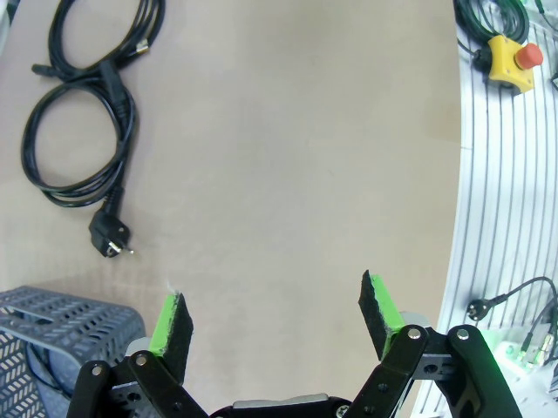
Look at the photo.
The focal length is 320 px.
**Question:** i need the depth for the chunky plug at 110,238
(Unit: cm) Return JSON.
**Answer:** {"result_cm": 26.3}

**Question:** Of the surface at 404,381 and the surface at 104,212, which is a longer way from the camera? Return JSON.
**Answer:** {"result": "surface at 104,212"}

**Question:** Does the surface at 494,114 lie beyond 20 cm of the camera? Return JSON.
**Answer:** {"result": true}

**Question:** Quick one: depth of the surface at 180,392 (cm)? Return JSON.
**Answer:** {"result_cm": 7.6}

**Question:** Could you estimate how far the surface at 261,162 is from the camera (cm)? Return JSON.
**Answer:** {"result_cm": 28.5}

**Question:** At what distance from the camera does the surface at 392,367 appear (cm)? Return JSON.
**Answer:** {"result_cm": 8.0}

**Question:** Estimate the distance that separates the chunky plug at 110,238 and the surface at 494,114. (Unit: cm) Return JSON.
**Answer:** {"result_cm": 56.2}

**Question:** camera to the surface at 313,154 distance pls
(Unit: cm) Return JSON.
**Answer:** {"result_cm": 28.4}

